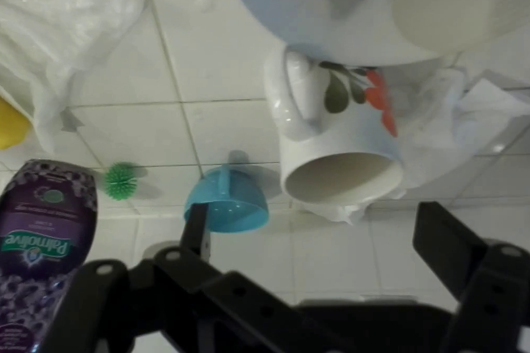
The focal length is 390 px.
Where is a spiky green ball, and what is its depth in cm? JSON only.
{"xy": [120, 180], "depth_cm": 43.2}
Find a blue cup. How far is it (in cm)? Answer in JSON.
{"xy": [230, 214], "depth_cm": 48.8}
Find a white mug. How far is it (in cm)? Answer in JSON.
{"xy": [341, 128], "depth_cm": 26.3}
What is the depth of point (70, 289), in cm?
10.0
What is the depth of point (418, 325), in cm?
8.8
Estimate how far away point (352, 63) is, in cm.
27.2
